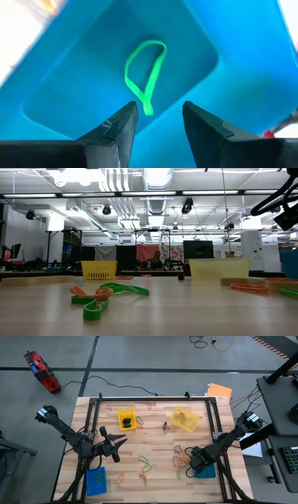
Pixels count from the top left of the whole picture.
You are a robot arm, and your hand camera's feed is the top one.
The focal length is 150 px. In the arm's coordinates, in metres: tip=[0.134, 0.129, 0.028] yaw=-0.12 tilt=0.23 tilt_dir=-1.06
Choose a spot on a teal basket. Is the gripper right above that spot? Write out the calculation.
Teal basket: pixel (93, 70)
Where the gripper would land: (154, 81)
Error right in the image ≈ -0.052 m
Error up in the image ≈ 0.016 m
Image right, in the arm's axes = (cos(yaw), sin(yaw)) = (cos(-0.12), sin(-0.12)) = (0.993, -0.120)
Image up, in the arm's axes = (-sin(yaw), cos(yaw)) = (0.120, 0.993)
Move = error right × image right + error up × image up = -0.052 × (0.993, -0.120) + 0.016 × (0.120, 0.993) = (-0.050, 0.022) m
Goal = tip + move = (0.134, 0.129) + (-0.050, 0.022) = (0.084, 0.151) m
Distance to move = √((-0.050)² + 0.022²) = 0.055 m
Lined up (within 0.02 m)? 0.055 ≥ 0.02, so no
